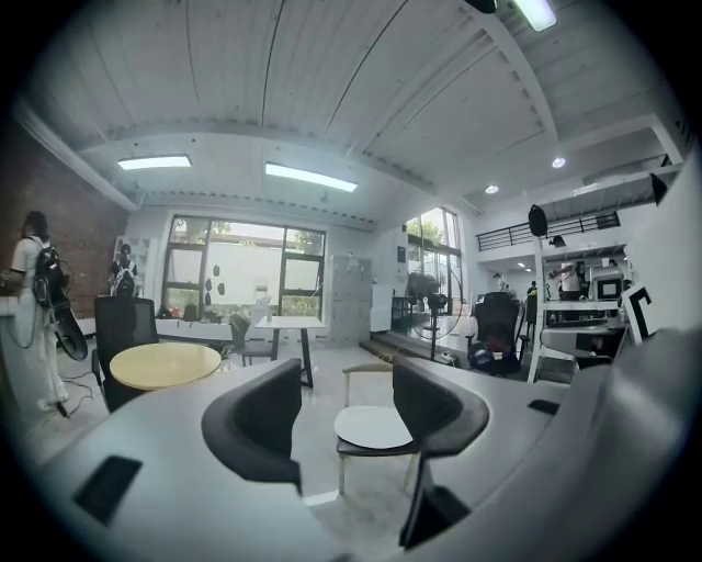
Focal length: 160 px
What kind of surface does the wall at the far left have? It looks like reddish-brown brick.
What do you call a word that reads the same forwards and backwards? A palindrome
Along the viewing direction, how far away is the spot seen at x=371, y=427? The spot seen at x=371, y=427 sits 2.2 feet from the camera.
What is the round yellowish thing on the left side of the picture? It is a round table top.
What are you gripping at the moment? Nothing, the gripper is empty.
